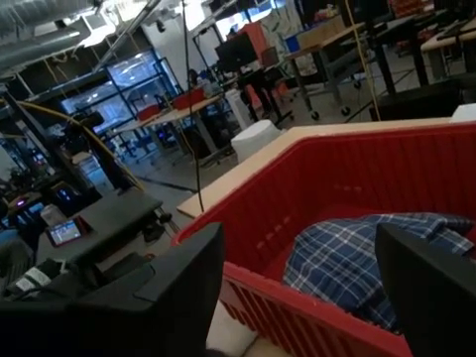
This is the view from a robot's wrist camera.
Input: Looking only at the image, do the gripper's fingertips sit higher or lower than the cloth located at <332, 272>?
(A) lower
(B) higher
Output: B
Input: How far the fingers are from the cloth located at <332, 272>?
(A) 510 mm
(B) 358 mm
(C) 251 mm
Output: B
